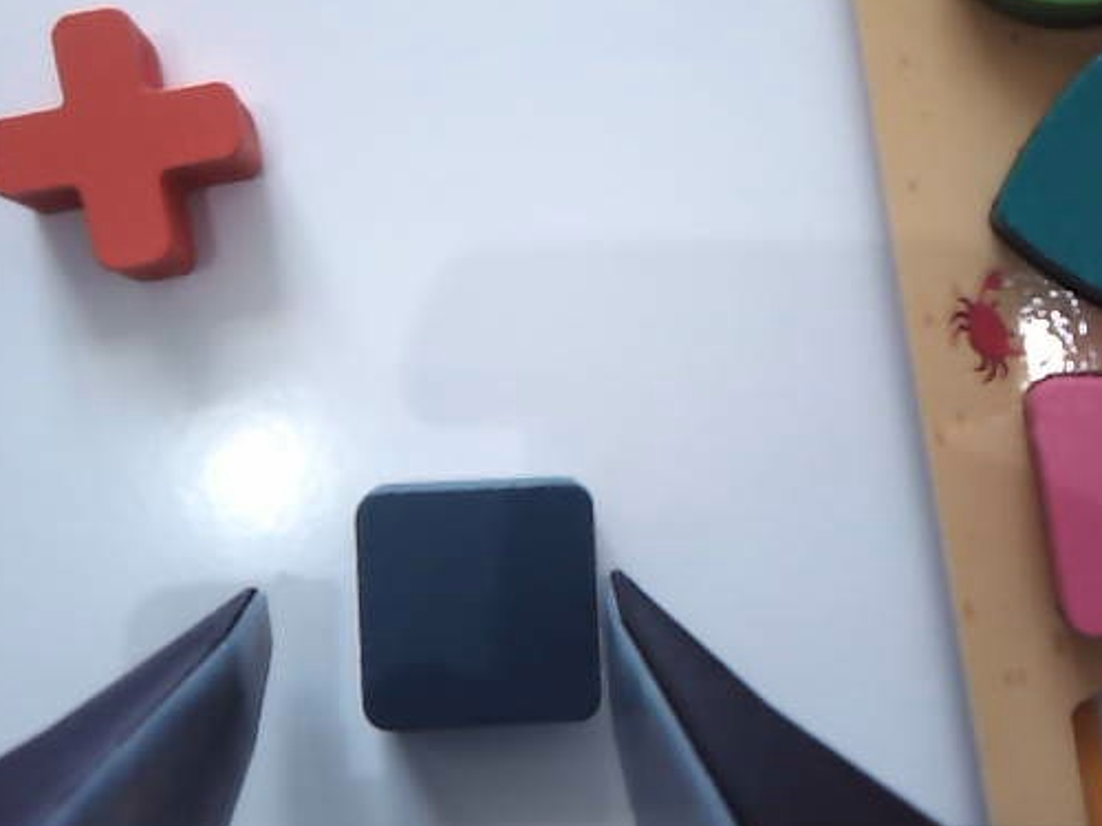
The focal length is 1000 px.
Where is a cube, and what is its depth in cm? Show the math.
Pixel: (477, 602)
Edge pixels: (475, 480), (484, 727)
Size in pixels = √((484 − 475)² + (727 − 480)²) = 247 px
Actual size ≈ 3.6 cm
Depth = focal length × actual size / size in pixels = 1000 × 3.6 / 247 = 14.6 cm
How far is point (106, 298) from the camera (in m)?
0.158
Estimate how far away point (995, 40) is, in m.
0.143
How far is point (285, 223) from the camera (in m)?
0.157
